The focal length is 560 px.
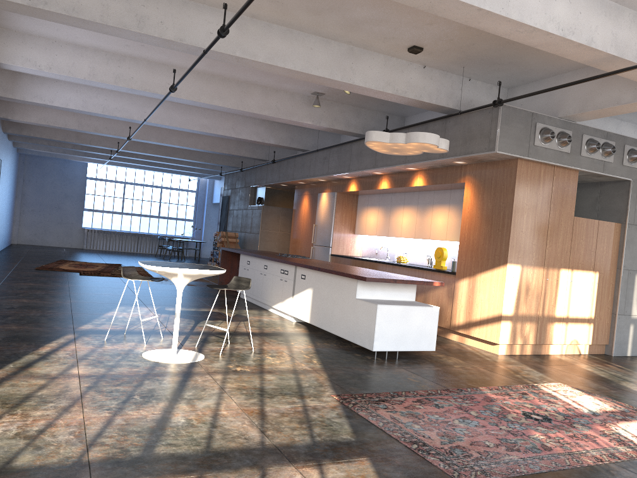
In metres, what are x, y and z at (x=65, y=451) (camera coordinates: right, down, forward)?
(-1.45, 1.22, 3.25)

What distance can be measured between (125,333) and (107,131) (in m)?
9.10

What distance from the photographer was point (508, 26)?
5.12 meters

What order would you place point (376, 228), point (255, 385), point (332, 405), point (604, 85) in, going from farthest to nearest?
1. point (376, 228)
2. point (604, 85)
3. point (255, 385)
4. point (332, 405)

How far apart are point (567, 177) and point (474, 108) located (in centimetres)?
174

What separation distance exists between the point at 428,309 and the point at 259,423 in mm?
3359

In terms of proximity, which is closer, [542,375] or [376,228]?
[542,375]

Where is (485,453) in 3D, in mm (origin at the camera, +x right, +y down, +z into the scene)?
(1144, 1468, 3760)

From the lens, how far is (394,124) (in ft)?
36.8

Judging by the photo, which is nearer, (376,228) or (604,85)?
(604,85)

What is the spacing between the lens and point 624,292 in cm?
841

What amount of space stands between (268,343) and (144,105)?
282 inches

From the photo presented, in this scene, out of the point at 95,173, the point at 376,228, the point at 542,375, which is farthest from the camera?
the point at 95,173

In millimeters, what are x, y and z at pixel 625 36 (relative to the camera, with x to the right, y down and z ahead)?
(3099, -2044, 5558)

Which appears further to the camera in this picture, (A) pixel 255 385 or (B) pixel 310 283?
(B) pixel 310 283

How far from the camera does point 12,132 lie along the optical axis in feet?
52.8

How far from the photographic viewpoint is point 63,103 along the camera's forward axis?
37.4 feet

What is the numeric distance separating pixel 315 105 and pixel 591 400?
680 cm

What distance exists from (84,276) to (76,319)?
18.9 ft

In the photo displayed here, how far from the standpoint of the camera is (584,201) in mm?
9114

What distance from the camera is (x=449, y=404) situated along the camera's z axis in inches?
192

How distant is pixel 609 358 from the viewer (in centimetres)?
808

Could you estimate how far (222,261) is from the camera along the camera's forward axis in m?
12.6
